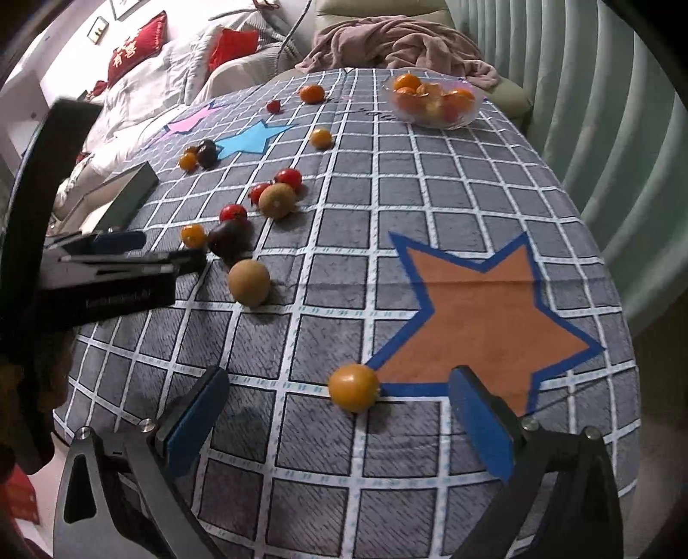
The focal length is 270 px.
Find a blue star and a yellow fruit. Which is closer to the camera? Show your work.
Blue star: at (252, 140), depth ≈ 28.1 cm
Yellow fruit: at (354, 385), depth ≈ 10.4 cm
Compare the depths: 10.4 < 28.1
Closer to the camera: yellow fruit
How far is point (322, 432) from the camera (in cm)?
10.9
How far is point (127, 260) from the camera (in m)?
0.106
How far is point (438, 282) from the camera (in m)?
0.143
